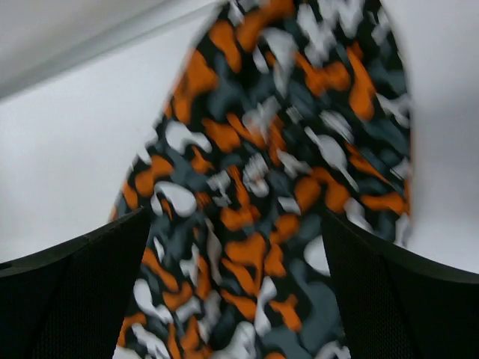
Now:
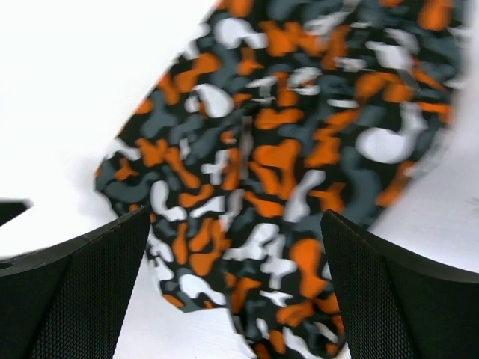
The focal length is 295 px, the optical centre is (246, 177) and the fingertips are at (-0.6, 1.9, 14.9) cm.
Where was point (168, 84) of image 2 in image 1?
[130, 189]
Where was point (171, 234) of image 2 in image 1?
[164, 331]
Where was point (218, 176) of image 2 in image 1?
[195, 274]
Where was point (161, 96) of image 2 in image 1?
[125, 201]
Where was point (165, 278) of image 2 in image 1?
out of view
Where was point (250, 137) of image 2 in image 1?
[215, 238]
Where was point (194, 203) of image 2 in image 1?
[177, 301]
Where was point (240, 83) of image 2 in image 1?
[197, 180]
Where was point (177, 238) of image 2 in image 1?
[168, 337]
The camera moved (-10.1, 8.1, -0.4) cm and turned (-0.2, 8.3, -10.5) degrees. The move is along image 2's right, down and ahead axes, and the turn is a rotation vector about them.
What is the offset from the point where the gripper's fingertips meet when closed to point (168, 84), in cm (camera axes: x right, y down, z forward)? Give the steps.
In image 1: (130, 189)
Lens distortion: small
Without the rotation = (130, 189) rotated by (0.2, -8.3, 10.5) degrees = (77, 162)
Parallax in x = 77 - 168 = -91 px
Pixels from centre = 77 - 246 = -169 px
Depth = (focal length · move right - pixels from centre · move ahead) / parallax = (295 · (-10.1) - (-169) · (-0.4)) / (-91) = (-2979.5 - 67.6) / (-91) = -3047.1 / (-91) = 33.5 cm
Right of the camera = (x - centre x) · depth / focal length = (168 - 246) · 33.5 / 295 = -8.9 cm
Down from the camera = (y - centre y) · depth / focal length = (84 - 177) · 33.5 / 295 = -10.6 cm
From the fingertips = (right, down, depth) - fingertips = (-8.9, -10.6, 33.5) - (-0.6, 1.9, 14.9) = (-8.3, -12.5, 18.6) cm
Would the fingertips close on that exact spot? no
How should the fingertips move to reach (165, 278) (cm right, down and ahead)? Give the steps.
In image 1: out of view, so can't triangulate
Depth by eye ≈ 35.0 cm
Right of the camera = (x - centre x) · depth / focal length = (165 - 246) · 35.0 / 295 = -9.6 cm
Down from the camera = (y - centre y) · depth / focal length = (278 - 177) · 35.0 / 295 = 12.0 cm
From the fingertips = (right, down, depth) - fingertips = (-9.6, 12.0, 35.0) - (-0.6, 1.9, 14.9) = (-9.0, 10.1, 20.1) cm
Would the fingertips close on that exact spot? no
